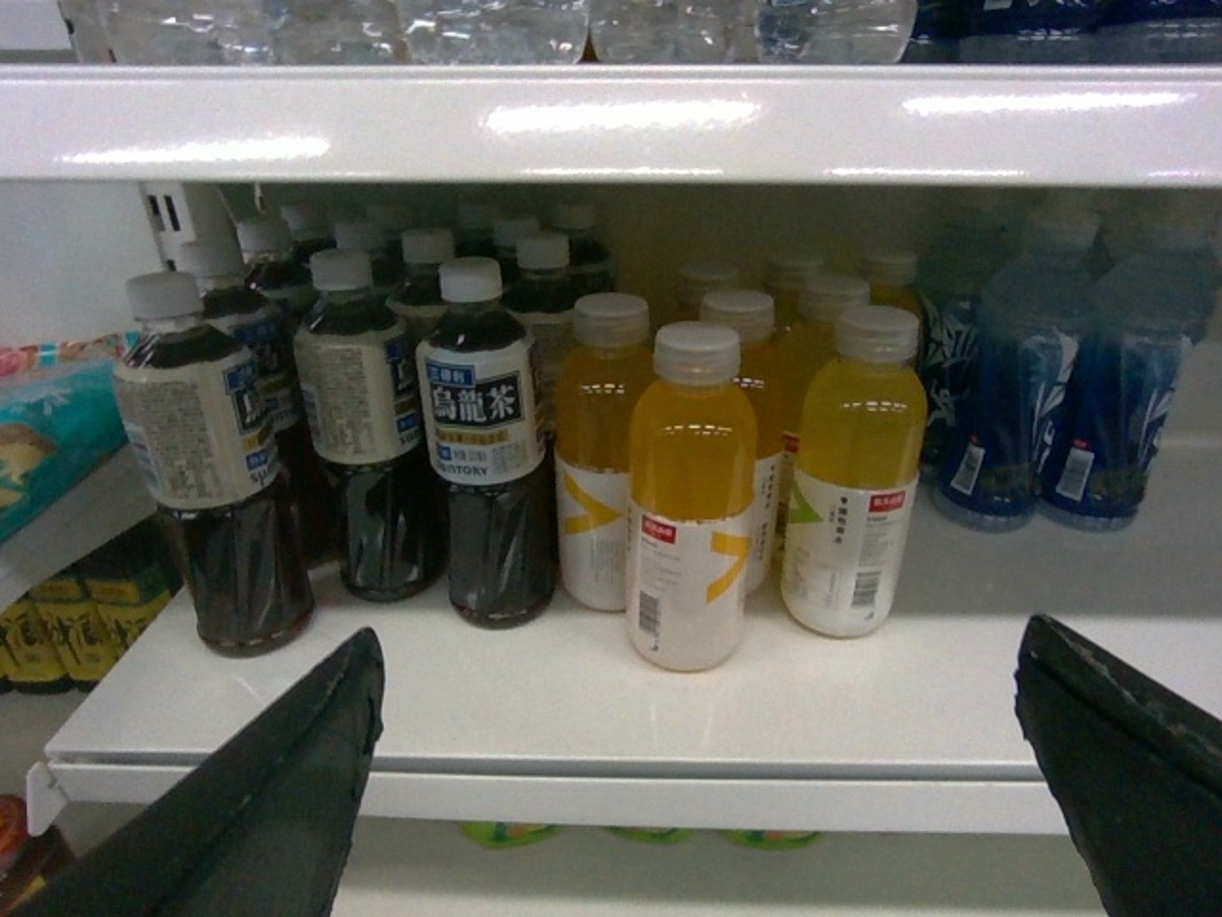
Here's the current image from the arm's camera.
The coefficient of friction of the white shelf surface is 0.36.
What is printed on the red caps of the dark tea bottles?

Those caps are white, not red.

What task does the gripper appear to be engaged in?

Reaching toward drinks on a shelf

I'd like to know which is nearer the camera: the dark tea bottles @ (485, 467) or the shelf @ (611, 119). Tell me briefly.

I'd say the shelf.

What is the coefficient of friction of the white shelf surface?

0.36

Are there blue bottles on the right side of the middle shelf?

Yes, there are.

